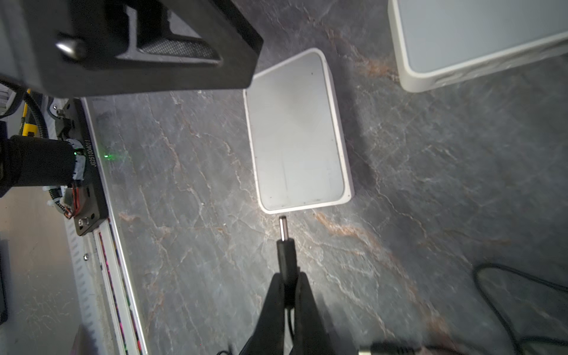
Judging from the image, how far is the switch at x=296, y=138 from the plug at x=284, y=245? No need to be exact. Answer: It's about 8 centimeters.
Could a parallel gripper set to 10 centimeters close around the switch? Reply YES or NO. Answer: YES.
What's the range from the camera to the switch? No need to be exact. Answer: About 14 centimeters.
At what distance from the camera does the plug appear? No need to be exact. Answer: Looks like 9 centimeters.
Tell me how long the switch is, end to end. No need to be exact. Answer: Roughly 10 centimeters.
